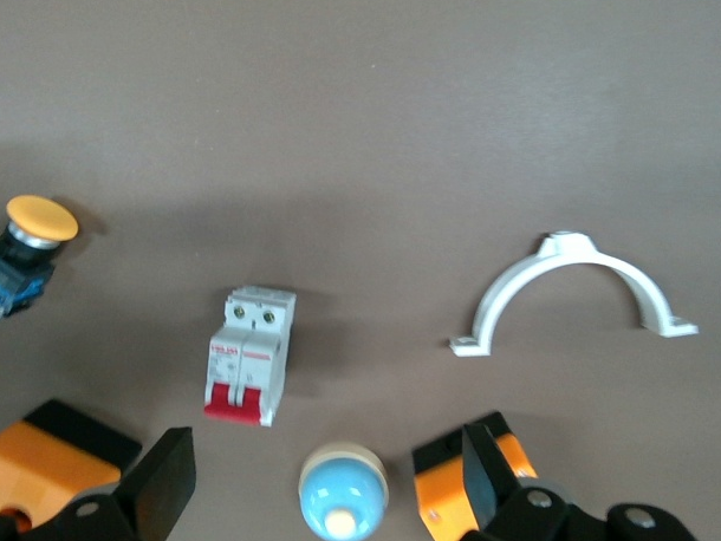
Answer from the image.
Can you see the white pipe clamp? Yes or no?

yes

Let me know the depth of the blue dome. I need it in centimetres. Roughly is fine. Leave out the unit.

29

